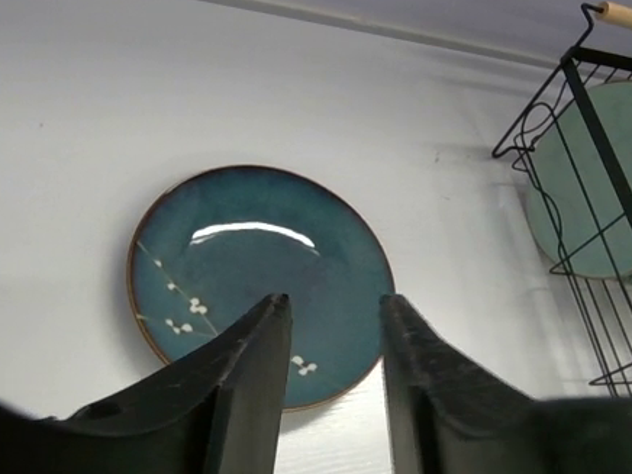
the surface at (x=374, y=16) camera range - 72 centimetres
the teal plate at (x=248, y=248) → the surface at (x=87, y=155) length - 15 centimetres
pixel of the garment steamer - not in this picture
